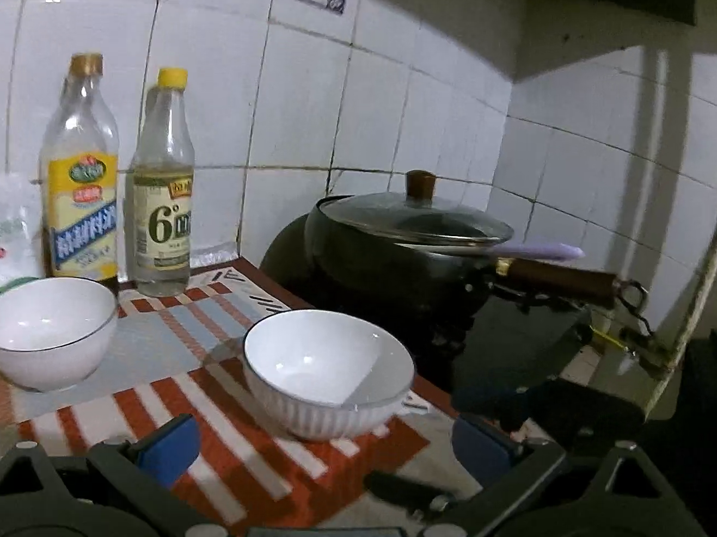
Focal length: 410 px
estimated width of the white bowl near [332, 375] (inches)	4.5
the white bowl near [332, 375] depth from viewpoint (inches)	12.4
